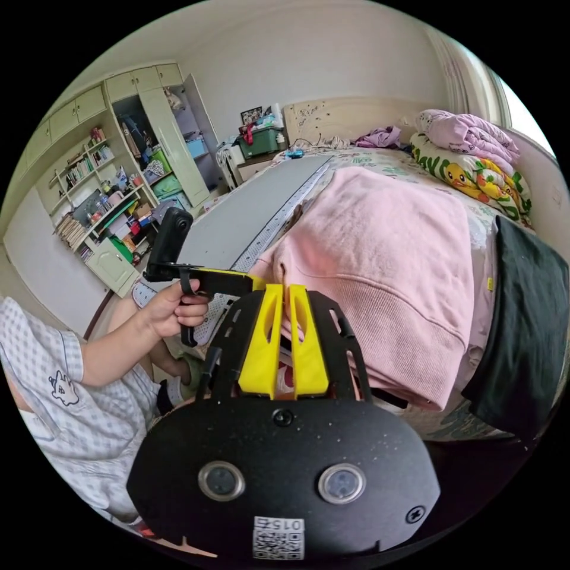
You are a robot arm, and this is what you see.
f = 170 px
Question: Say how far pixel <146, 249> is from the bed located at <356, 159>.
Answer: 440 cm

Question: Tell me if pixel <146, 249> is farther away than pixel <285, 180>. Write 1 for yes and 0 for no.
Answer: 1

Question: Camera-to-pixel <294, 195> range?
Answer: 97 cm

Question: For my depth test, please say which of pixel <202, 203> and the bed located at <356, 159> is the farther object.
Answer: pixel <202, 203>

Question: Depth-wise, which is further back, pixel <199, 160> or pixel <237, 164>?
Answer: pixel <199, 160>

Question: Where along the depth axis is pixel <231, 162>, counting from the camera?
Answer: 265 cm

